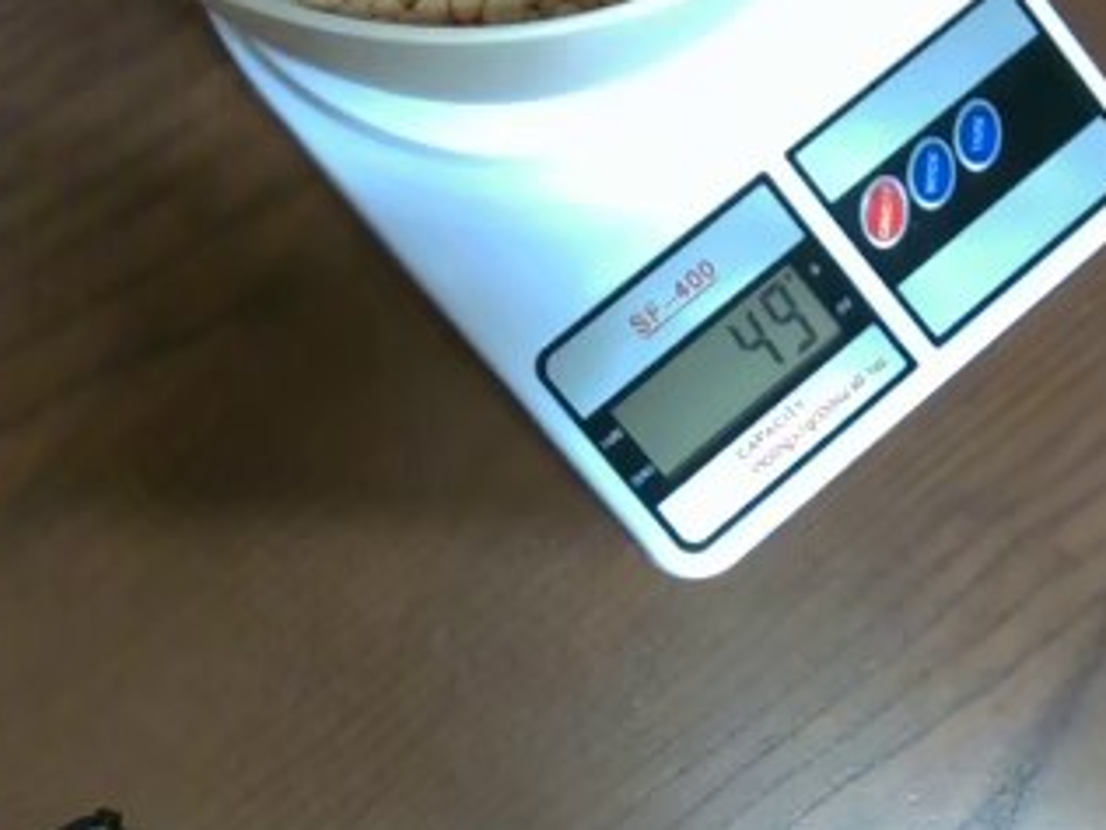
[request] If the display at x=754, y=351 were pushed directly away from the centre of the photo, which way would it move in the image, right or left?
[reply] Right
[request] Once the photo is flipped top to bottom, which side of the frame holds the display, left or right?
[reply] Right
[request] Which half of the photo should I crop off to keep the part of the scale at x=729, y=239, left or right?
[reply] Left
